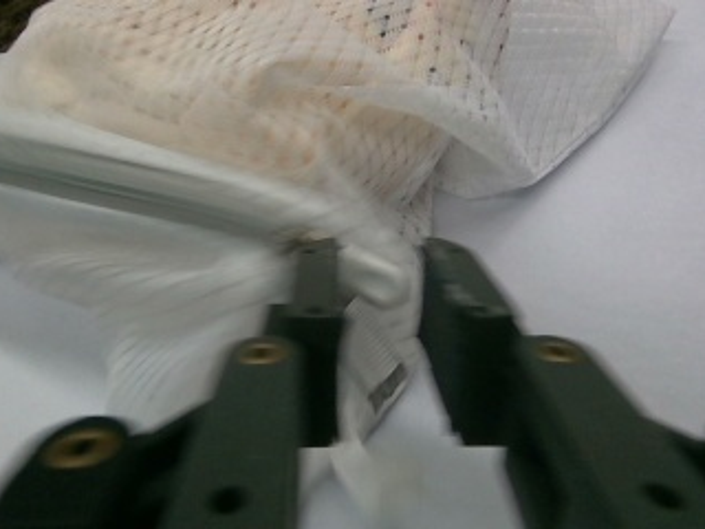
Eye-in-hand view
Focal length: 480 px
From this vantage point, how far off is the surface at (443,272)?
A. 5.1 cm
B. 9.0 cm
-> B.
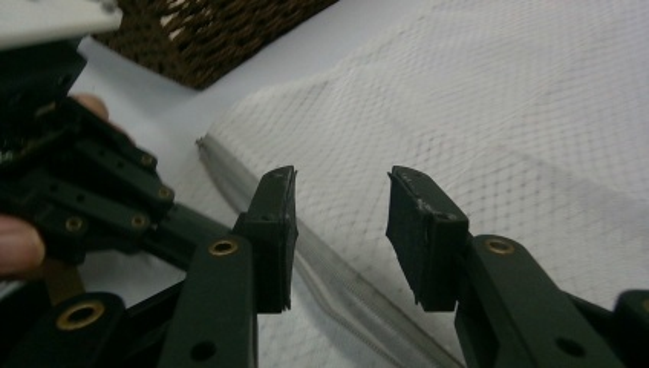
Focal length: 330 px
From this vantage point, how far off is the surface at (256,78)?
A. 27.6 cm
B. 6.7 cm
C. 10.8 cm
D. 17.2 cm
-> A.
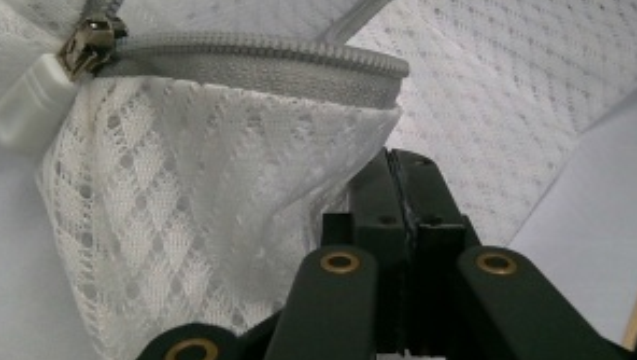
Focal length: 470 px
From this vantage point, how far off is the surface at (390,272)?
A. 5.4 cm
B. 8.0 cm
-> B.
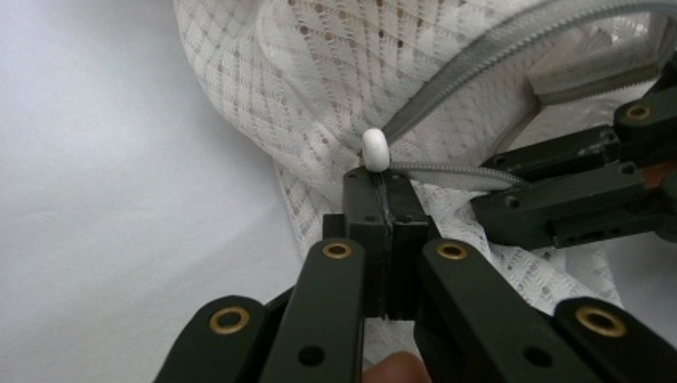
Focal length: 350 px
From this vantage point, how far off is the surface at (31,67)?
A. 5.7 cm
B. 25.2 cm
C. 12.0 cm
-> C.
